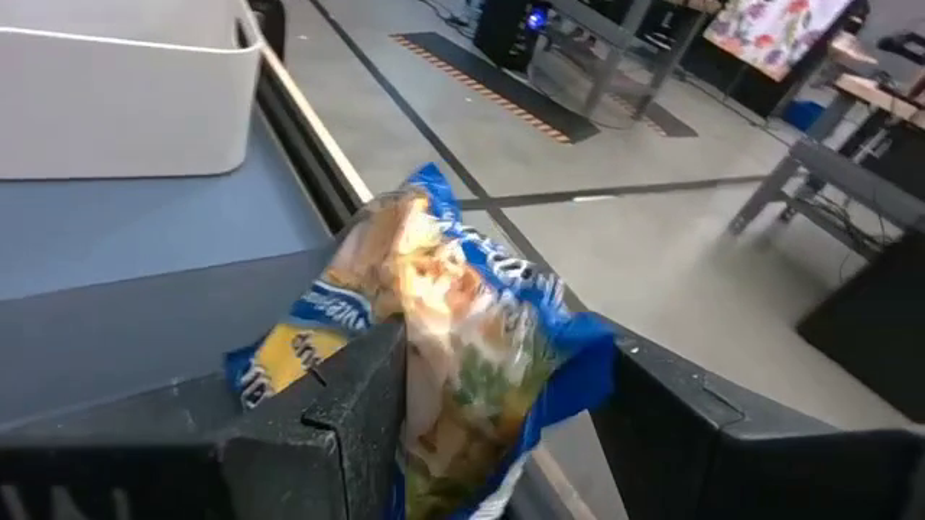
| gripper tip distance to the packet at <509, 356> | 1.1 centimetres |
